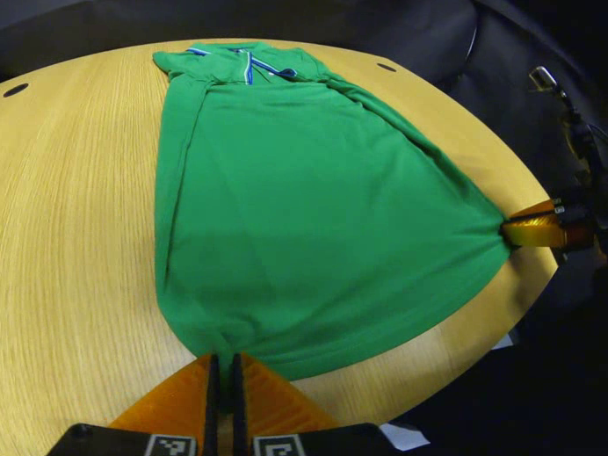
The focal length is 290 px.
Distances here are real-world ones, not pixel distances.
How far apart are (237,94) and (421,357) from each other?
0.33 metres

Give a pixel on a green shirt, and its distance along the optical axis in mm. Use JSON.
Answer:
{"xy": [304, 209], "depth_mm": 196}

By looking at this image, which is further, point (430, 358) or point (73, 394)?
point (430, 358)

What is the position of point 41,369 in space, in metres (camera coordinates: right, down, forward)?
(-0.141, 0.091, 0.085)

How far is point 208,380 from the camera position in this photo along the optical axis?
101mm

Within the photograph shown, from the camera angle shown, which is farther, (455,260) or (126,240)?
(455,260)

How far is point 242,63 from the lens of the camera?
0.35 meters

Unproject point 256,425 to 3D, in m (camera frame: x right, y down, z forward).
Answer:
(-0.011, 0.077, 0.073)

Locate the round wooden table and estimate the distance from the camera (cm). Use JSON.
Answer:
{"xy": [23, 262], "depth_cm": 11.6}

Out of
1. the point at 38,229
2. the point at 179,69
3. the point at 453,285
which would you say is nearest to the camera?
the point at 38,229

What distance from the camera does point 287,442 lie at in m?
0.06

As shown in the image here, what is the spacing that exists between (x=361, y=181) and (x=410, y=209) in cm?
5.0

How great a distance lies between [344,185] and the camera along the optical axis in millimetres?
222

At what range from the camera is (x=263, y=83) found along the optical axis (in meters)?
0.32

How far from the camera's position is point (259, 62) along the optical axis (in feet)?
1.18

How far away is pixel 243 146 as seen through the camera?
0.22 metres

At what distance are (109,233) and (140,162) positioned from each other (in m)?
0.08

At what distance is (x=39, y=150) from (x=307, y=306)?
0.29m

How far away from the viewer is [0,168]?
148mm
